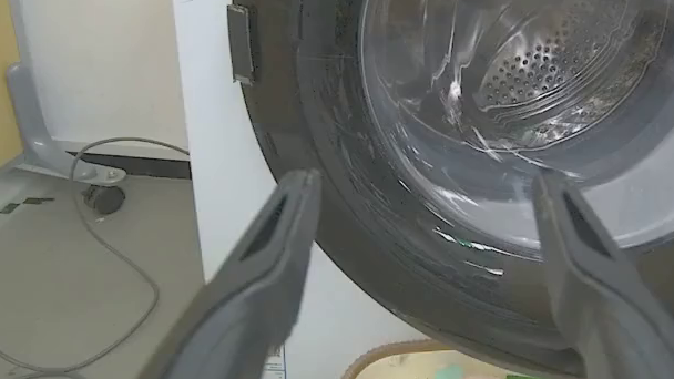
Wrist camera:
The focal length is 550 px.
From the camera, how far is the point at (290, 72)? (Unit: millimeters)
453 millimeters.
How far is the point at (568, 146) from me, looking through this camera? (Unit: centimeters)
51.4 centimeters.
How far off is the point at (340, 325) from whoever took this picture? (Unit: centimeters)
63.0 centimeters.
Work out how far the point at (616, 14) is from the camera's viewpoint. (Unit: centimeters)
44.4 centimeters.
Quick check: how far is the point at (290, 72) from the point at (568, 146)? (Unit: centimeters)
27.9 centimeters.
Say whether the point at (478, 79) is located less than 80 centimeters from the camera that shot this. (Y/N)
Y.
